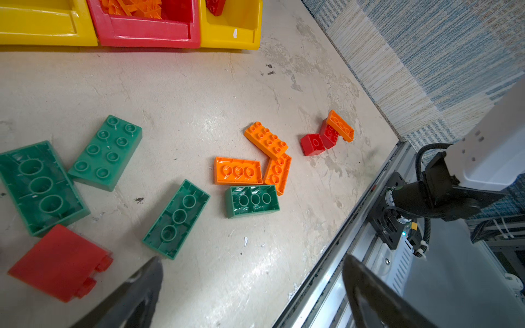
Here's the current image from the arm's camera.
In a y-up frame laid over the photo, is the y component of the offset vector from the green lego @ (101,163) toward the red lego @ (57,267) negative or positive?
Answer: Negative.
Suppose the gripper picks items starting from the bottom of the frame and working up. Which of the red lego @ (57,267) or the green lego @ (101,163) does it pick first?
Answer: The red lego.
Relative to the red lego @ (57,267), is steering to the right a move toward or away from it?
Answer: Away from.
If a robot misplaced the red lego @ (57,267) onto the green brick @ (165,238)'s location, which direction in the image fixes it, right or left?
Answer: Left.
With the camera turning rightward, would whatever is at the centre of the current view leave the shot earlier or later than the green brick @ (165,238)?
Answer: Later.
